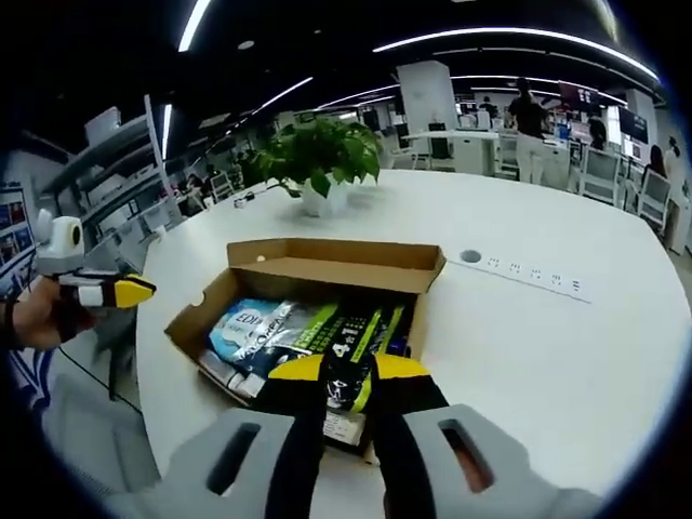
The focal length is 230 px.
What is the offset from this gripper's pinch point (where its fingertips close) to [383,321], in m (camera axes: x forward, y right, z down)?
(0.081, 0.023, 0.007)

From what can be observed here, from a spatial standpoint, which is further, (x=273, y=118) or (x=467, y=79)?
(x=273, y=118)

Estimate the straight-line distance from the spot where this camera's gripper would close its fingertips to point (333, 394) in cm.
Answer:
6.2

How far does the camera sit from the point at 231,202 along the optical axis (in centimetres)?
129.8

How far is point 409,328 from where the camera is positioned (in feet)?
0.619

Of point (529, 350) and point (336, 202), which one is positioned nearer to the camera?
point (529, 350)

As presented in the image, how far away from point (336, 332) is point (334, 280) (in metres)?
0.064

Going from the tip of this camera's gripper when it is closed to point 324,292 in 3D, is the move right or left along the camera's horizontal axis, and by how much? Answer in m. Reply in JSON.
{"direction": "left", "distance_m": 0.036}

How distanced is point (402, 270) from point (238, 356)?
0.839 ft

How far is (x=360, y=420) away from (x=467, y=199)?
2.053ft

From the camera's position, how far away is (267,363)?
7.53 inches

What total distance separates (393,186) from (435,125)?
4.641 meters

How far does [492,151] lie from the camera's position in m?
2.391

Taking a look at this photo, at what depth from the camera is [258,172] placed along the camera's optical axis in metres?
0.582

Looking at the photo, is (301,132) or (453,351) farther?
(301,132)

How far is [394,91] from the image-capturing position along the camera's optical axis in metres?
4.555

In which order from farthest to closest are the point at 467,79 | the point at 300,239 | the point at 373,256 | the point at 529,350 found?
the point at 467,79
the point at 300,239
the point at 373,256
the point at 529,350

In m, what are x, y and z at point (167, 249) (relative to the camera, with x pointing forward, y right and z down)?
(0.859, -0.877, -0.031)

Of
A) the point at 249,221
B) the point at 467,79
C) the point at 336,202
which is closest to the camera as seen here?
the point at 336,202

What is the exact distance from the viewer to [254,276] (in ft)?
1.006

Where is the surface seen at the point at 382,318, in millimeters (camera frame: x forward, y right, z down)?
(213, 34, 61)

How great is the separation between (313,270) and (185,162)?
6327mm

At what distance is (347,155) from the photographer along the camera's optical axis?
1.840 ft

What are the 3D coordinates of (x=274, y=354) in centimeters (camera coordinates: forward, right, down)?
(20.1, -7.1, 9.7)

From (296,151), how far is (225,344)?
0.450 metres

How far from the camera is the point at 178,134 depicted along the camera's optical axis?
4043 mm

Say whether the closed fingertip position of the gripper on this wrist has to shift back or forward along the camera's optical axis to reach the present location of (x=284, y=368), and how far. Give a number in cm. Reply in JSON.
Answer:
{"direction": "back", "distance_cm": 3.8}
